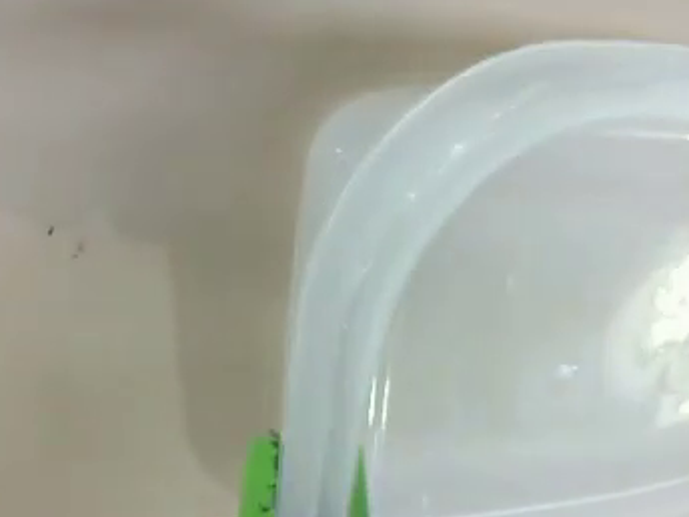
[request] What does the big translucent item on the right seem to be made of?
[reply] Clear or frosted plastic
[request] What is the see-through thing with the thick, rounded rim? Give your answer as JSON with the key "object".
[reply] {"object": "container"}
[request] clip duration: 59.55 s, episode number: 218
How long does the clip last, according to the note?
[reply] 59.55 s
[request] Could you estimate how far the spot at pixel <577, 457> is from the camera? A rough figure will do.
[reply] around 9 inches
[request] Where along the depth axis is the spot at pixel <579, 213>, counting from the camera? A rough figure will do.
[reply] around 8 inches
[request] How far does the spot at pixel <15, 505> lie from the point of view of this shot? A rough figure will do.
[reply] around 7 inches
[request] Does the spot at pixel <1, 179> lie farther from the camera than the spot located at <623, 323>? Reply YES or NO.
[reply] NO
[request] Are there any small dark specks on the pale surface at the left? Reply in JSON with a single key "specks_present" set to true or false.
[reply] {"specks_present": true}
